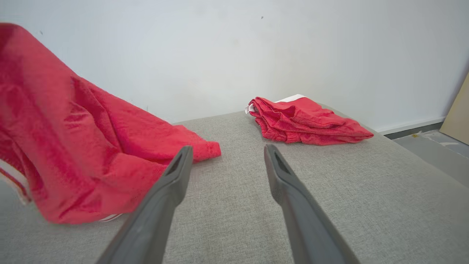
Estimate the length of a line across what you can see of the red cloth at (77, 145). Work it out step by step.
Actual size ~ 15.1 cm
Edge pixels: (39, 209), (108, 93)
Size in pixels = sqrt((108 - 39)**2 + (209 - 93)**2) = 135 px
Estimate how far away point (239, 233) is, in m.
0.173
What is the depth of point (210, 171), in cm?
24.7
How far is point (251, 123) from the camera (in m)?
0.366
